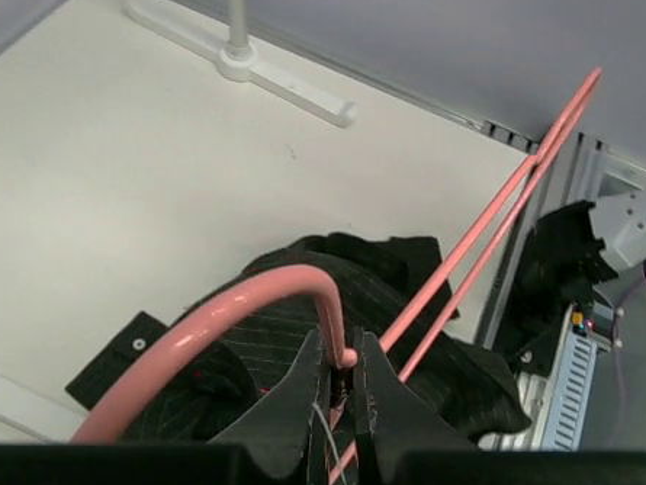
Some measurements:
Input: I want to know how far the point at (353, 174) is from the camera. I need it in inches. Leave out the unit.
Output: 29.2
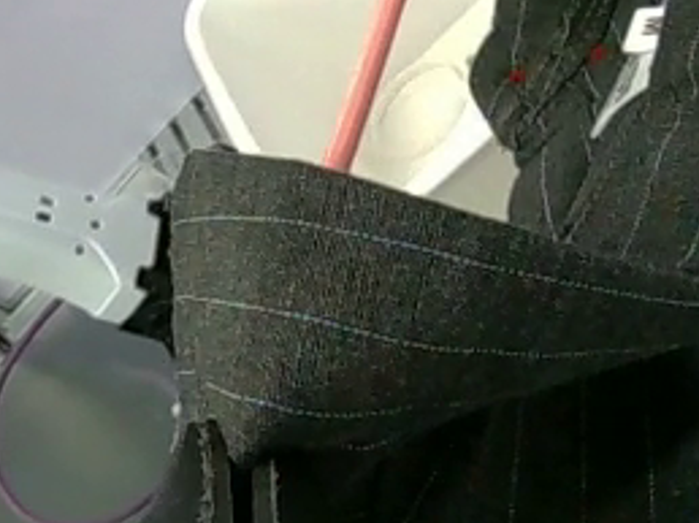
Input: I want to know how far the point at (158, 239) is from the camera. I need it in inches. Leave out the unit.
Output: 24.0
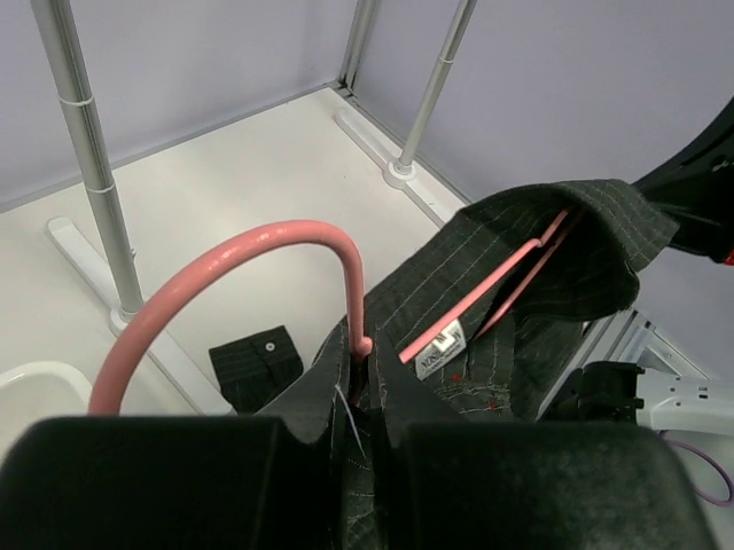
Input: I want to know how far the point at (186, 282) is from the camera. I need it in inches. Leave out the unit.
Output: 3.1
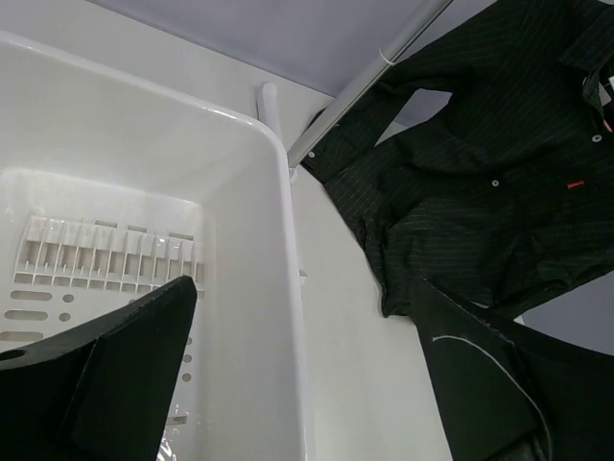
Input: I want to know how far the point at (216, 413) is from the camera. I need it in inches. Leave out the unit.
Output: 14.4
